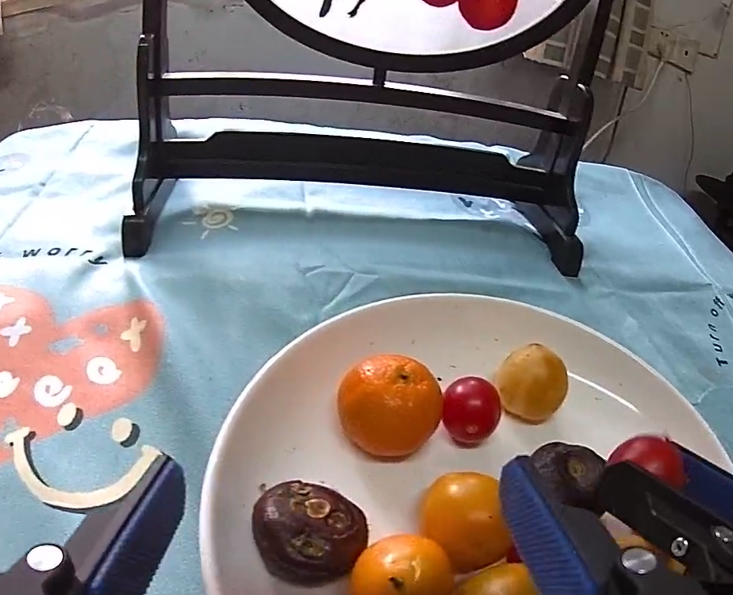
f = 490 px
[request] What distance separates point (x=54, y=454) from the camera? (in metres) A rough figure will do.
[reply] 0.18 metres.
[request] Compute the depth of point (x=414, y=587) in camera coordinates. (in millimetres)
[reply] Its depth is about 130 millimetres.
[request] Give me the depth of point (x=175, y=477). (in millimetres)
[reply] Estimated at 102 millimetres.
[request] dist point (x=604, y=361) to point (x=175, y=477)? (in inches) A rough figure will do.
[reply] They're about 10 inches apart.
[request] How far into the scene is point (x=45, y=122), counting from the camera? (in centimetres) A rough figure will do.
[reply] The depth is 85 centimetres.
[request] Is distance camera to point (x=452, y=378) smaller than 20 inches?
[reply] yes
